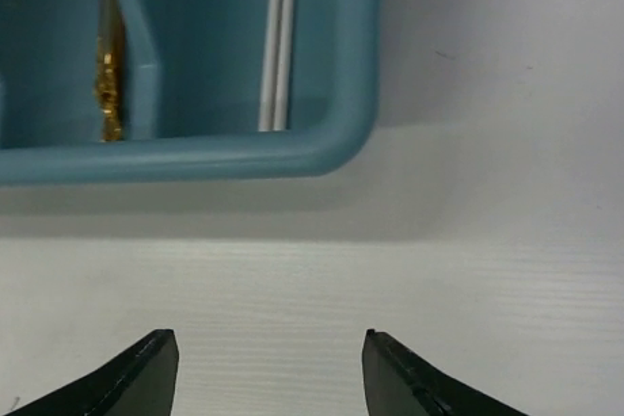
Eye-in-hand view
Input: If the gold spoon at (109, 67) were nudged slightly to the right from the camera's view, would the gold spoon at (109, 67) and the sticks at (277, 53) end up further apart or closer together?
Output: closer together
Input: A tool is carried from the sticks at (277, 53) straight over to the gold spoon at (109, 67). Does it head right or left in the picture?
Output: left
